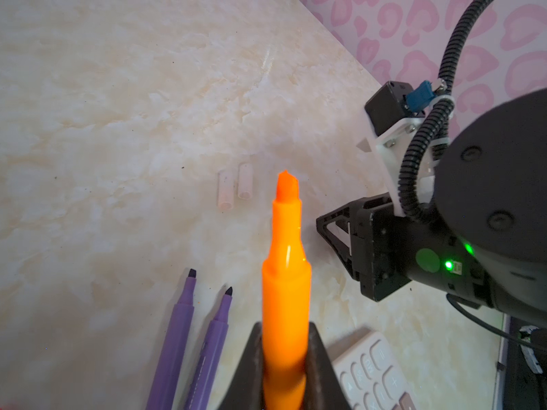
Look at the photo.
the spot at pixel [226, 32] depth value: 38.3 cm
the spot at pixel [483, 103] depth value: 45.4 cm
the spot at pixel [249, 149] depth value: 28.5 cm
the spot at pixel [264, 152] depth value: 29.1 cm
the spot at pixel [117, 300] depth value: 17.3 cm
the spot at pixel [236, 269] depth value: 21.3 cm
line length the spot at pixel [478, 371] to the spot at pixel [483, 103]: 46.7 cm
